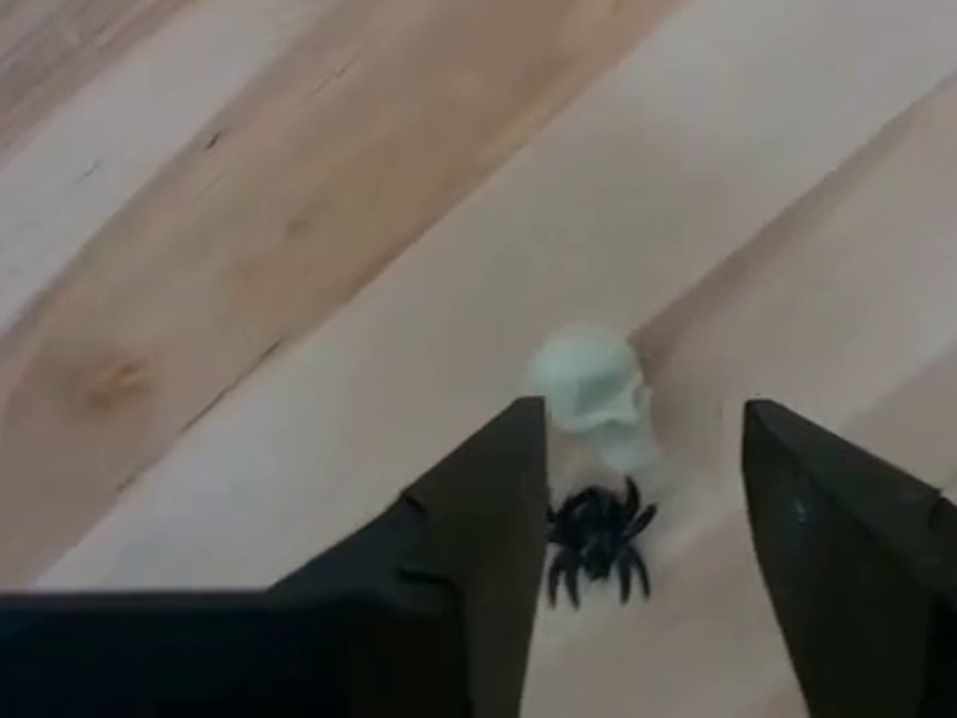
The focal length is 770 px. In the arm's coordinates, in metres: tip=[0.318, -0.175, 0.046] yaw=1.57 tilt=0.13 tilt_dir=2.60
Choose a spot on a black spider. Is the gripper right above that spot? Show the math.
Black spider: pixel (595, 541)
Spot straight below the gripper: (612, 333)
Gap right in the image ≈ -0.004 m
Gap up in the image ≈ -0.047 m
Image right, in the arm's axes = (cos(yaw), sin(yaw)) = (cos(1.57), sin(1.57)) = (0.001, 1.000)
Image up, in the arm's axes = (-sin(yaw), cos(yaw)) = (-1.000, 0.001)
Move = gap right · image right + gap up · image up = -0.004 · (0.001, 1.000) + (-0.047) · (-1.000, 0.001) = (0.047, -0.004) m
Goal = tip + move = (0.318, -0.175) + (0.047, -0.004) = (0.365, -0.179) m
Length of the move = √(0.047² + (-0.004)²) = 0.047 m
Lined up (within 0.02 m)? 0.047 ≥ 0.02, so no
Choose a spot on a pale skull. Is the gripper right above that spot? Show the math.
Pale skull: pixel (595, 380)
Spot straight below the gripper: (612, 333)
Gap right in the image ≈ -0.004 m
Gap up in the image ≈ -0.007 m
Image right, in the arm's axes = (cos(yaw), sin(yaw)) = (cos(1.57), sin(1.57)) = (0.001, 1.000)
Image up, in the arm's axes = (-sin(yaw), cos(yaw)) = (-1.000, 0.001)
Move = gap right · image right + gap up · image up = -0.004 · (0.001, 1.000) + (-0.007) · (-1.000, 0.001) = (0.007, -0.004) m
Goal = tip + move = (0.318, -0.175) + (0.007, -0.004) = (0.325, -0.179) m
Length of the move = √(0.007² + (-0.004)²) = 0.008 m
Lined up (within 0.02 m)? 0.008 < 0.02, so yes
